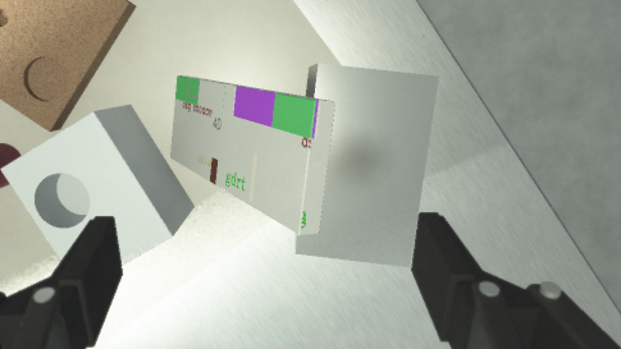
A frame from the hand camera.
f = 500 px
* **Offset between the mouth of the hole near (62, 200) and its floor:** 3.2 centimetres
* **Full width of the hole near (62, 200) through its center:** 3.7 centimetres
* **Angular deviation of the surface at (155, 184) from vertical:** 0 deg
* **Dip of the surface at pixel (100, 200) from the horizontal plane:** 0 deg
